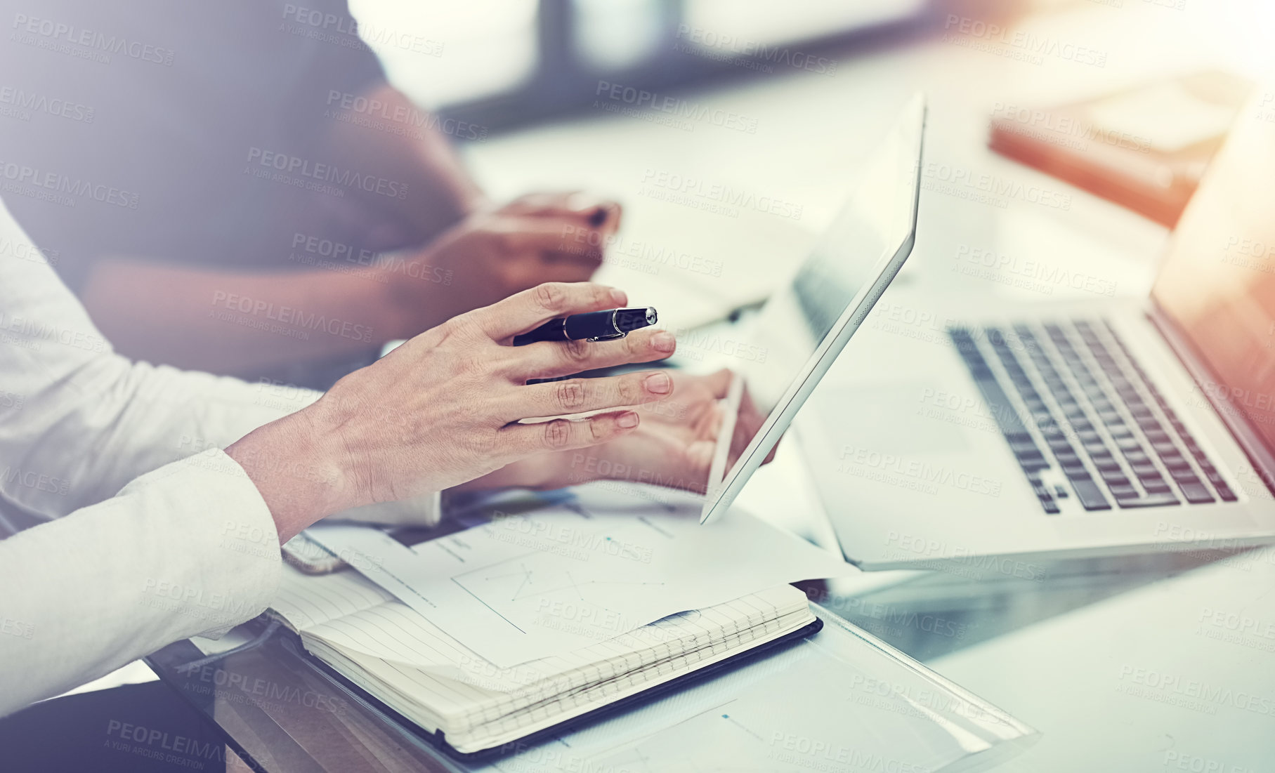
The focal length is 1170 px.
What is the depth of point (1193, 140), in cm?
85.4
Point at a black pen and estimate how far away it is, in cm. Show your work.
Position in the image: (591, 326)
Edges: (514, 338), (658, 316)
Size in pixels = √((658 − 514)² + (338 − 316)²) = 146 px
True size ≈ 6.7 cm
Depth = focal length × true size / size in pixels = 1170 × 6.7 / 146 = 53.7 cm
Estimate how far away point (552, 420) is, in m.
0.537
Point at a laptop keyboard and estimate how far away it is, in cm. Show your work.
Position in the image: (1088, 417)
Edges: (950, 328), (1233, 500)
Size in pixels = √((1233 − 950)² + (500 − 328)²) = 331 px
True size ≈ 17.9 cm
Depth = focal length × true size / size in pixels = 1170 × 17.9 / 331 = 63.3 cm
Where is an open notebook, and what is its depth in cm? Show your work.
Position in the image: (522, 688)
Edges: (311, 653), (816, 623)
Size in pixels = √((816 − 311)² + (653 − 623)²) = 506 px
True size ≈ 20.5 cm
Depth = focal length × true size / size in pixels = 1170 × 20.5 / 506 = 47.4 cm
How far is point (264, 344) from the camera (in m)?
0.840
